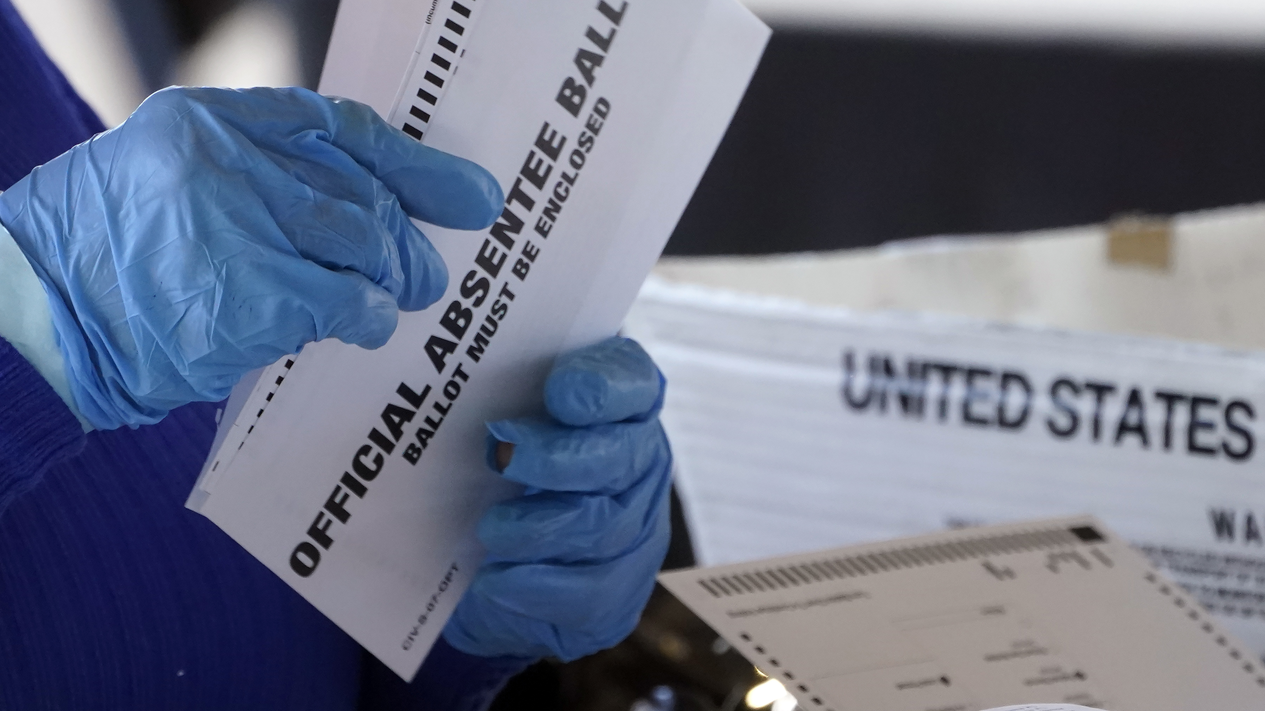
Along the camera's viewing axis, the official absentee ballot envelope located at 573,238 is 545 mm out.
Of the spot at pixel 501,508 and the spot at pixel 1189,254, nearest the camera position is the spot at pixel 501,508.
The distance from the camera to the blue latex glove located at 575,515 comes out to 575 mm.
The depth of the spot at pixel 0,283 is 476 mm.
The 3D distance between the blue latex glove located at 575,515 and the official absentee ballot envelope located at 573,238 comes to 89 mm.
The direct distance between the spot at pixel 0,283 and the spot at pixel 1189,254 works out to 451 mm.
Taking depth into account, the spot at pixel 474,172 and the spot at pixel 501,508 are 117 mm apart.
